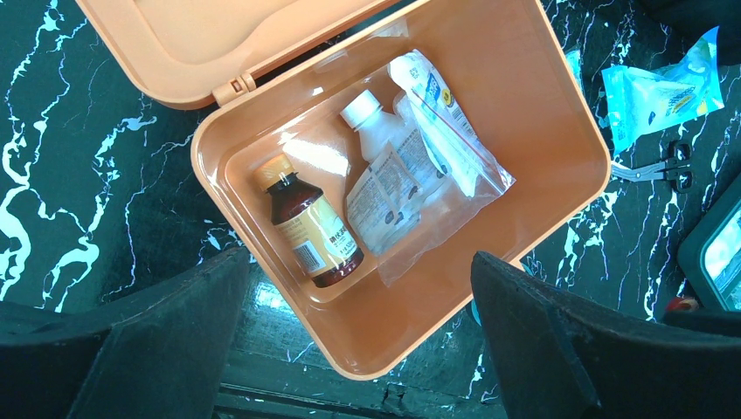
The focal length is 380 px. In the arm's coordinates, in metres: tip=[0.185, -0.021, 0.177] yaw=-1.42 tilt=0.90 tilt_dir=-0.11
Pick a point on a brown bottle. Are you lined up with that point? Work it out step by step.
Brown bottle: pixel (307, 222)
Where the gripper would land if lowered vertically: (307, 235)
Error right in the picture ≈ 0.000 m
Error up in the picture ≈ 0.009 m
Picture right, in the arm's axes = (cos(yaw), sin(yaw)) = (cos(-1.42), sin(-1.42)) = (0.150, -0.989)
Picture up, in the arm's axes = (-sin(yaw), cos(yaw)) = (0.989, 0.150)
Move = error right × picture right + error up × picture up = 0.000 × (0.150, -0.989) + 0.009 × (0.989, 0.150) = (0.009, 0.001) m
Target = tip + move = (0.185, -0.021) + (0.009, 0.001) = (0.194, -0.020) m
Length of the move = √(0.009² + 0.001²) = 0.009 m
Lined up (within 0.02 m)? 0.009 < 0.02, so yes
